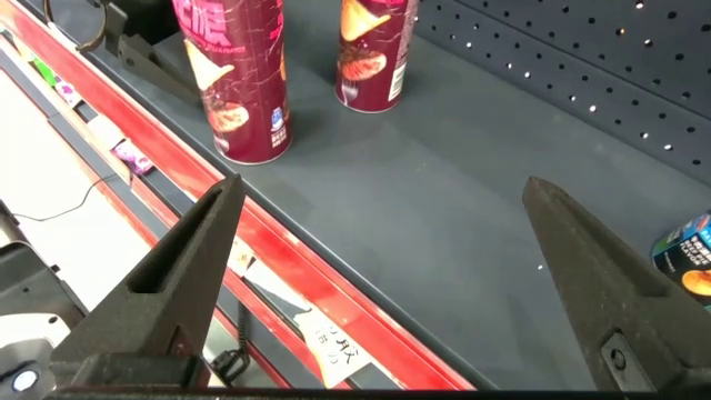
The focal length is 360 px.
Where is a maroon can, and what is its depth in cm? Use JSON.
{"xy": [233, 28], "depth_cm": 20.2}
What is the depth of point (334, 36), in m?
0.416
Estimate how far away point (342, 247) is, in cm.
25.7
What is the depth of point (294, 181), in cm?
28.9
